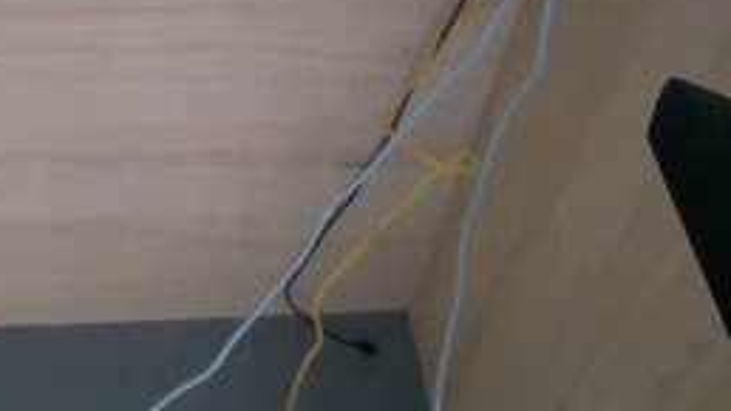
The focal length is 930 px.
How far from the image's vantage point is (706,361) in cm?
69.3

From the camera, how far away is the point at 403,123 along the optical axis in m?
0.994

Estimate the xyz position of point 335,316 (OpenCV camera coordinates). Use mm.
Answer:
(-43, 146, 1265)

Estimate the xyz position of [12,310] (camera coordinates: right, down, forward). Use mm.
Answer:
(-442, 134, 1145)

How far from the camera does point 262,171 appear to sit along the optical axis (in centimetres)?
103.0

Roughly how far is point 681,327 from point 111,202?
0.595m

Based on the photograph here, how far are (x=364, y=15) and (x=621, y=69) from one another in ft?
0.794

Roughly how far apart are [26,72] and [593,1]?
0.512m

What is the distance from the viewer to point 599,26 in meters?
0.794

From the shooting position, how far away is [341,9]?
0.876 m

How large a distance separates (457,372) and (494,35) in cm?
41.0

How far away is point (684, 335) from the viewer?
0.716 m

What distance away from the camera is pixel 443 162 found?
1.048m

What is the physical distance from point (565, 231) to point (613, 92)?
0.145 m

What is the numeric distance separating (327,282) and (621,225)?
49.8cm

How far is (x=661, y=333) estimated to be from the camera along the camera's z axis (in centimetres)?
74.3

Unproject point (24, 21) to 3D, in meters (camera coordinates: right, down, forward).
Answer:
(-0.309, -0.166, 0.816)

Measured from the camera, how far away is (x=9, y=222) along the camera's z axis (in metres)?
1.019
